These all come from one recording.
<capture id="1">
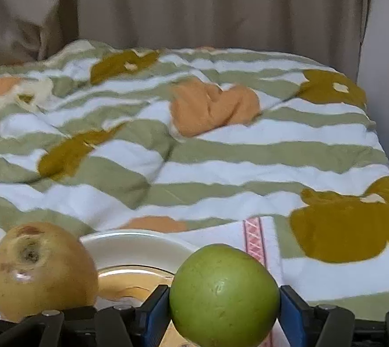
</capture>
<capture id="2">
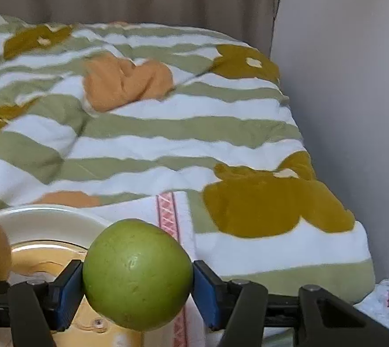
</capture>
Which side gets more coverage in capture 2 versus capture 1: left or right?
right
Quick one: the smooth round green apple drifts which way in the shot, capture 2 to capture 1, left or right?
right
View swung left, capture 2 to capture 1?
yes
